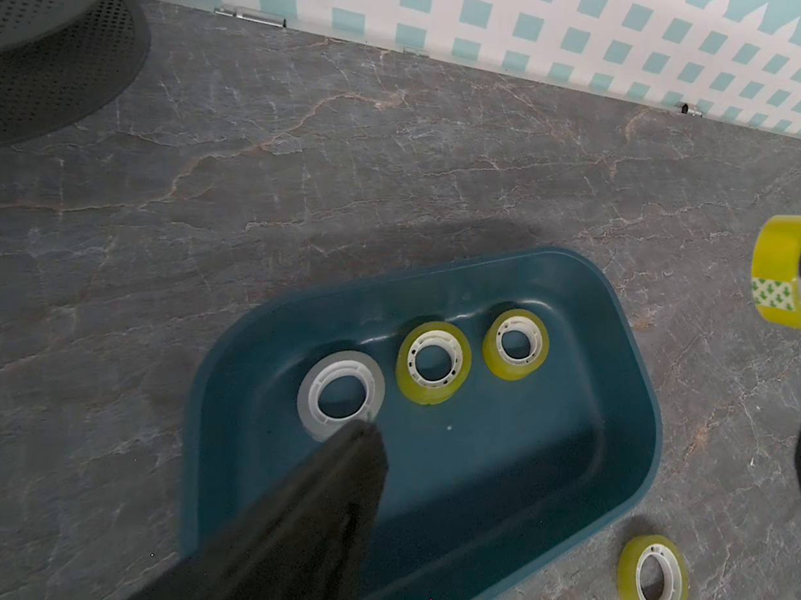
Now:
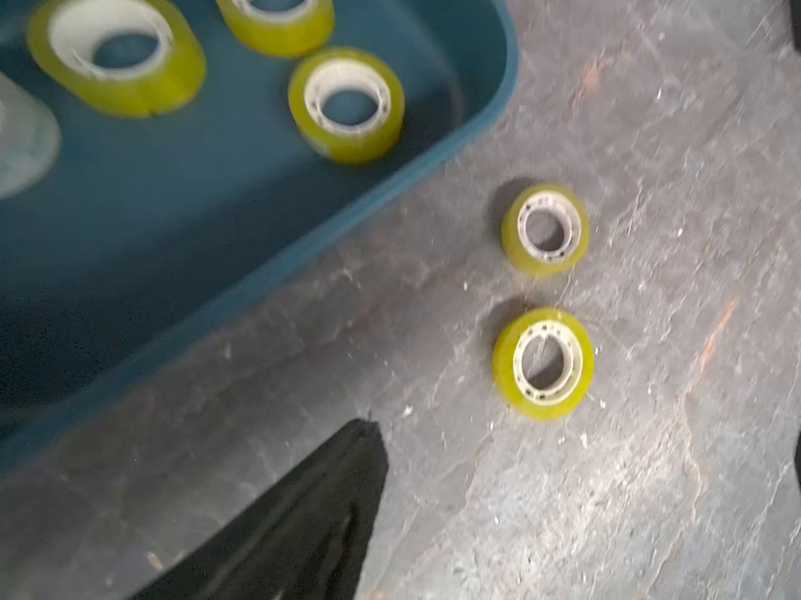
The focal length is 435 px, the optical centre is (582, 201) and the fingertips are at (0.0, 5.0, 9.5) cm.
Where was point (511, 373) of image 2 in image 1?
out of view
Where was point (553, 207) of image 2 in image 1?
[660, 556]
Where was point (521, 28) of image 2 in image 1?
[659, 385]
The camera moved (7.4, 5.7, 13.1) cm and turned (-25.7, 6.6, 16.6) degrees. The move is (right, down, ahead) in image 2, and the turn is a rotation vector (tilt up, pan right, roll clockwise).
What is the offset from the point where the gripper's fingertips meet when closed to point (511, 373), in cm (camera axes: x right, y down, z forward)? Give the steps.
Same point in image 1: out of view, so can't triangulate
Depth by eye ≈ 20.3 cm
Right of the camera ≈ -3.3 cm
Down from the camera ≈ 7.6 cm
Offset = (right, down, depth) − fingertips = (-3.3, 7.6, 20.3) − (0.0, 5.0, 9.5) = (-3.3, 2.6, 10.8) cm
Between the fingers? no
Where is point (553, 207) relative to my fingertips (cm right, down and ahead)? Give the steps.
Same point in image 1: (660, 556)
Lens distortion: small
Without the rotation = (660, 556) rotated by (25.7, -6.6, -16.6) degrees = (652, 283)
Disparity in x = 652 − 553 = 99 px
Pixels from centre = 652 − 582 = 70 px
Depth = (focal length × move right − pixels from centre × move ahead) ÷ disparity = (435 × 7.4 − 70 × 13.1) ÷ 99 = (3219 − 917) ÷ 99 = 2302 ÷ 99 = 23.3 cm
Right of the camera = (x − centre x) × depth ÷ focal length = (553 − 582) × 23.3 ÷ 435 = -1.6 cm
Down from the camera = (y − centre y) × depth ÷ focal length = (207 − 201) × 23.3 ÷ 435 = 0.3 cm
Offset = (right, down, depth) − fingertips = (-1.6, 0.3, 23.3) − (0.0, 5.0, 9.5) = (-1.6, -4.7, 13.8) cm
Between the fingers? no
